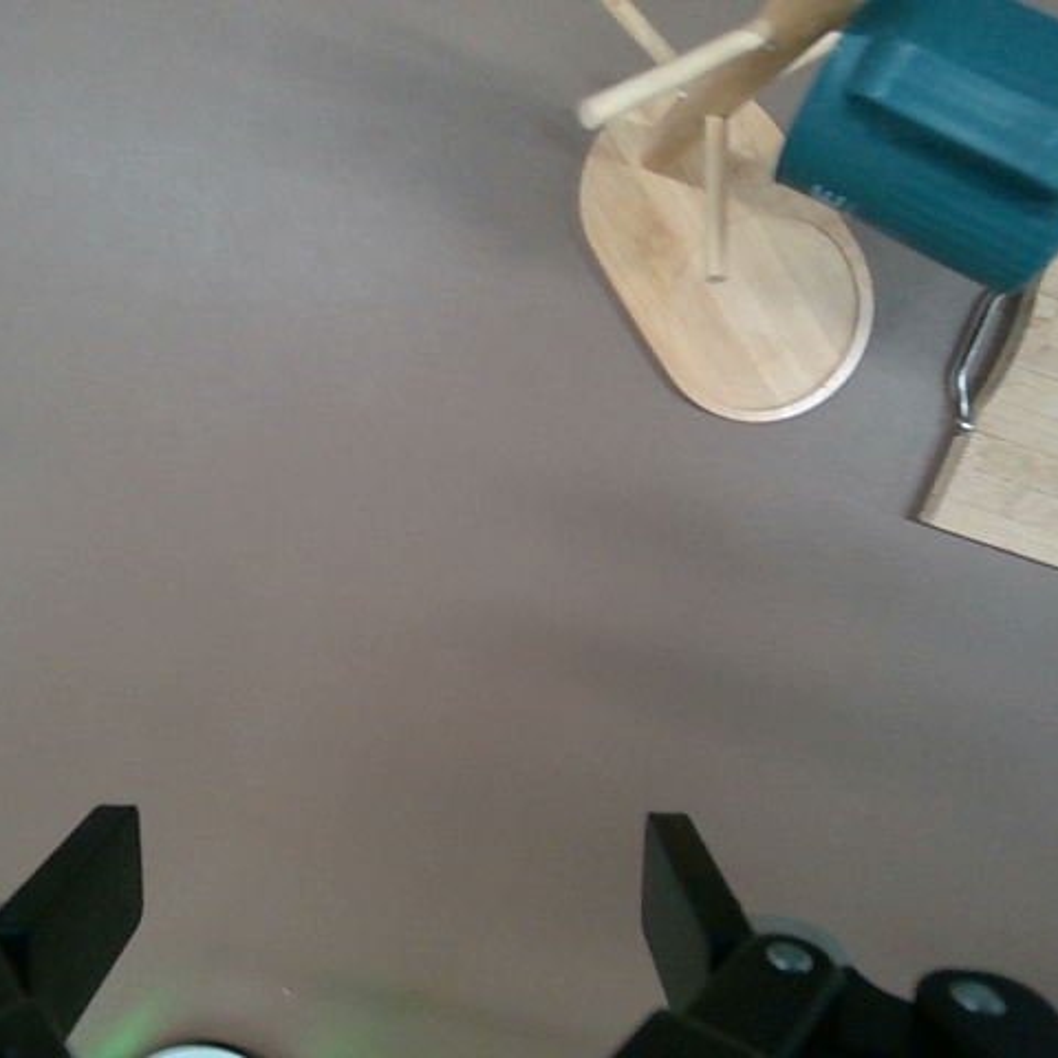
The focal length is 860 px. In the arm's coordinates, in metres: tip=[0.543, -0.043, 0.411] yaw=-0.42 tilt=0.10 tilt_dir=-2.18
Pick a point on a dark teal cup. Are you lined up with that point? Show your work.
Dark teal cup: pixel (973, 126)
Spot straight below the gripper: (444, 517)
Gap right in the picture ≈ 0.174 m
Gap up in the picture ≈ 0.165 m
Picture right, in the arm's axes = (cos(yaw), sin(yaw)) = (cos(-0.42), sin(-0.42)) = (0.913, -0.408)
Picture up, in the arm's axes = (-sin(yaw), cos(yaw)) = (0.408, 0.913)
Move = gap right * picture right + gap up * picture up = 0.174 * (0.913, -0.408) + 0.165 * (0.408, 0.913) = (0.226, 0.080) m
Goal = tip + move = (0.543, -0.043) + (0.226, 0.080) = (0.769, 0.037) m
Distance to move = sqrt(0.226^2 + 0.080^2) = 0.240 m
Lined up (within 0.02 m)? 0.240 >= 0.02, so no
